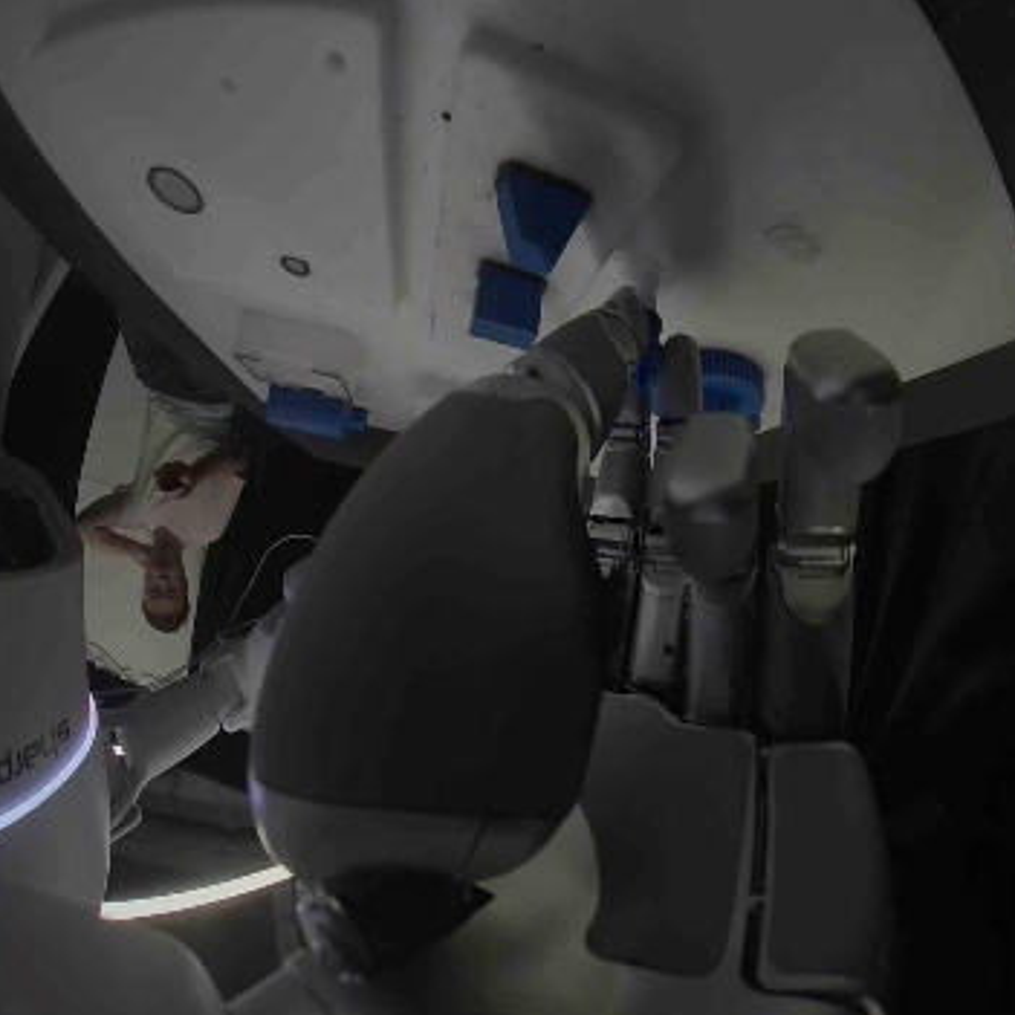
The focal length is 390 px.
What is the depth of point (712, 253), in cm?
11.4
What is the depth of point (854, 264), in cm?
9.9
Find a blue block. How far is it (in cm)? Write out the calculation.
Location: (542, 212)
Endpoints: (514, 262), (549, 176)
Size in pixels = √((549 - 514)² + (262 - 176)²) = 93 px
Physical size ≈ 2.0 cm
Depth = focal length · physical size / size in pixels = 390 · 2.0 / 93 = 8.4 cm
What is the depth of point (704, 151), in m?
0.083
